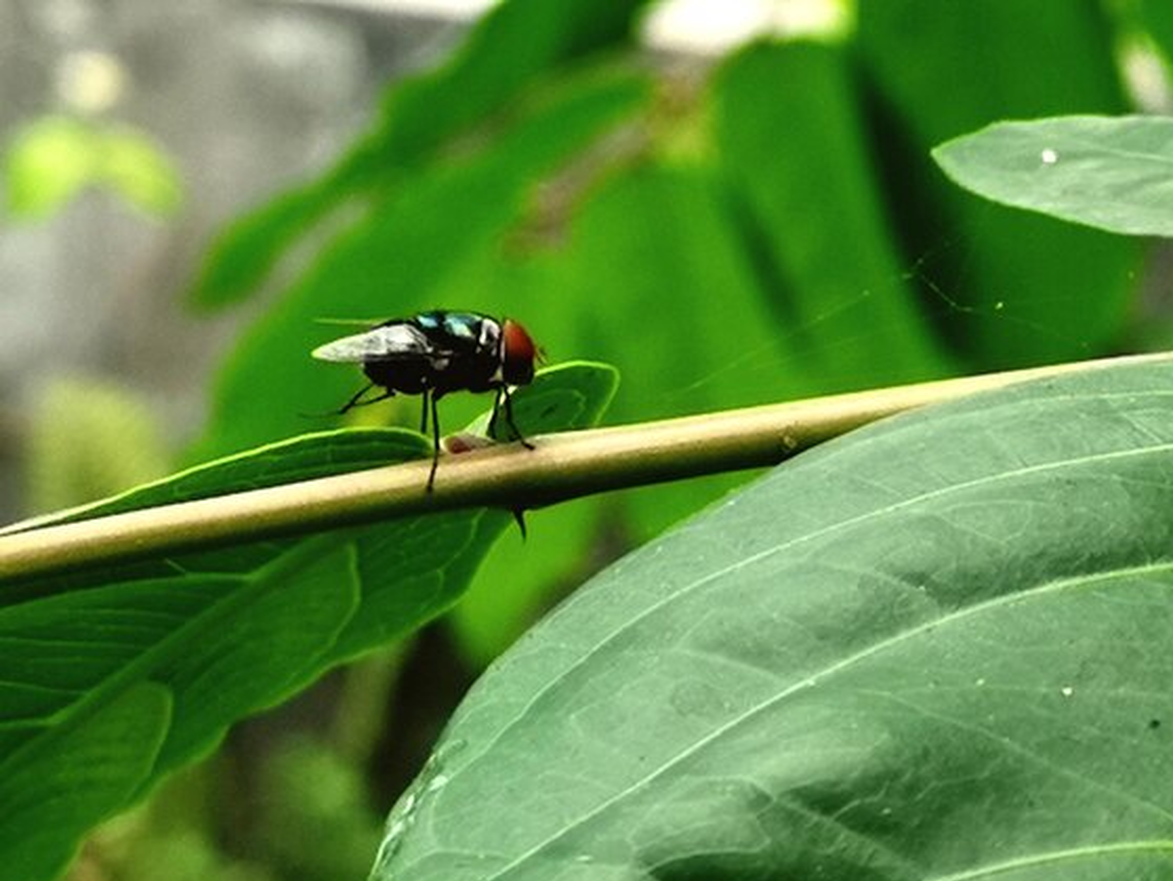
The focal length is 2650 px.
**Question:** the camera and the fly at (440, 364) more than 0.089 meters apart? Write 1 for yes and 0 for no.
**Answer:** 1

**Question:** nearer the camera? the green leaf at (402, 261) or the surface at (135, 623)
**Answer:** surface at (135, 623)

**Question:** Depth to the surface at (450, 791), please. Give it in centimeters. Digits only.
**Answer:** 9

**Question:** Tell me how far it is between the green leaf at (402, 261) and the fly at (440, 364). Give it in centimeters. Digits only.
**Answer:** 5

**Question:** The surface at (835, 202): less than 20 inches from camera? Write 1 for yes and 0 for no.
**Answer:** 1

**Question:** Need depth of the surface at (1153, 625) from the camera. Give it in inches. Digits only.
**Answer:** 4

